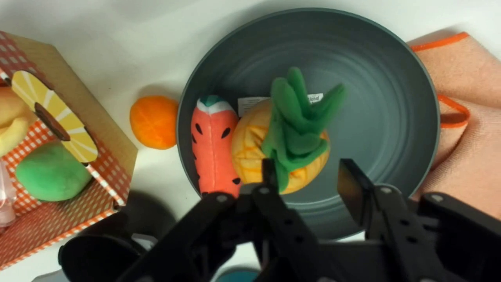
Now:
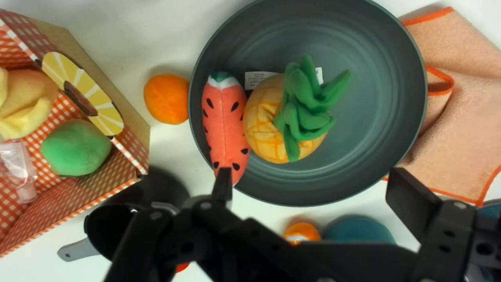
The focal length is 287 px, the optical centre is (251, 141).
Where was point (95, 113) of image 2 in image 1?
[68, 138]
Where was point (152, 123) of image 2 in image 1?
[139, 147]
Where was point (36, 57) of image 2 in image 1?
[6, 75]
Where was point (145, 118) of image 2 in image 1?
[132, 141]
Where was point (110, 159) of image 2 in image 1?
[92, 184]
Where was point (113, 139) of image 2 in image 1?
[88, 166]
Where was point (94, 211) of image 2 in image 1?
[69, 241]
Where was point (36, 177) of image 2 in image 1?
[15, 198]
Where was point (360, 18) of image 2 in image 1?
[365, 41]
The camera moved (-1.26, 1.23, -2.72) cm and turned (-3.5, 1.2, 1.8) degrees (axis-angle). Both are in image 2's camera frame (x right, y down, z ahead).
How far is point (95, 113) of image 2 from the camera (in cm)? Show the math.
Same point in image 1: (68, 138)
Lens distortion: small
Corrected for the turn = (68, 138) rotated by (3.5, -1.2, -1.8) degrees = (59, 126)
Disparity in x = 59 − 95 = -36 px
Pixels from centre = 59 − 251 = -192 px
Depth = (focal length × move right − pixels from centre × move ahead) ÷ disparity = (287 × (-1.26) − (-192) × (-2.72)) ÷ (-36) = (-361.62 − 522.24) ÷ (-36) = -883.86 ÷ (-36) = 24.6 cm
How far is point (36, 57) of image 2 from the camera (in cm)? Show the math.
Same point in image 1: (6, 75)
Lens distortion: small
Corrected for the turn = (6, 75) rotated by (3.5, -1.2, -1.8) degrees = (-11, 63)
Disparity in x = -11 − 36 = -47 px
Pixels from centre = -11 − 251 = -262 px
Depth = (focal length × move right − pixels from centre × move ahead) ÷ disparity = (287 × (-1.26) − (-262) × (-2.72)) ÷ (-47) = (-361.62 − 712.64) ÷ (-47) = -1074.26 ÷ (-47) = 22.9 cm
